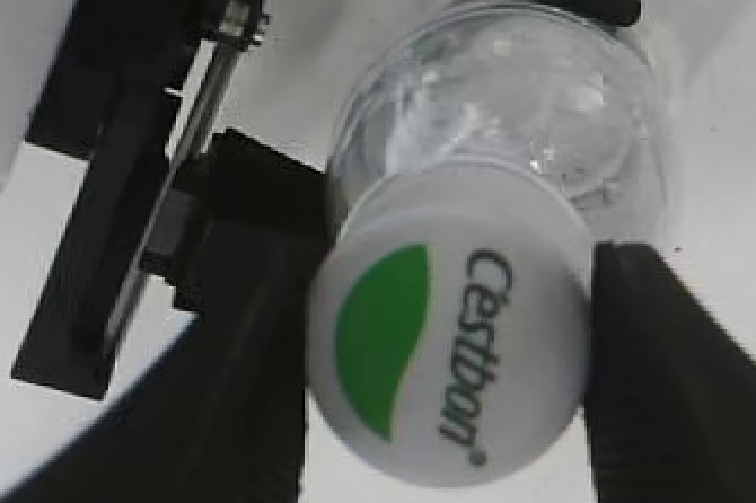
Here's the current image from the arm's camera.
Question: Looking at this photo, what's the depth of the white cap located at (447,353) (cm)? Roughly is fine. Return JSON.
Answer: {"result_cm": 11}

